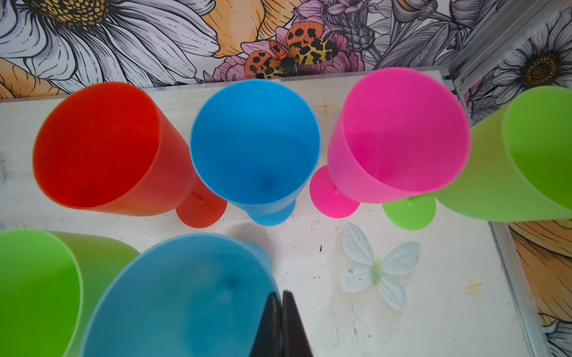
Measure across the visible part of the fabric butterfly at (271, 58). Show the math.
Actual size: about 12.9 cm
Opposite edges: (244, 69), (321, 38)
Size in pixels = sqrt((321 - 244)^2 + (69 - 38)^2) = 83 px
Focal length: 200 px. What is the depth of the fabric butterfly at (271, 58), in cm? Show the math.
Distance = focal length * actual size / size in pixels = 200 * 12.9 / 83 = 31.1 cm
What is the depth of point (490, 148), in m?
0.132
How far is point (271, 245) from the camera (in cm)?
26.9
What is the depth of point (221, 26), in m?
0.270
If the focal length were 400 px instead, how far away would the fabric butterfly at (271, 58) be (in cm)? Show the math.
Distance = focal length * actual size / size in pixels = 400 * 12.9 / 83 = 62.2 cm
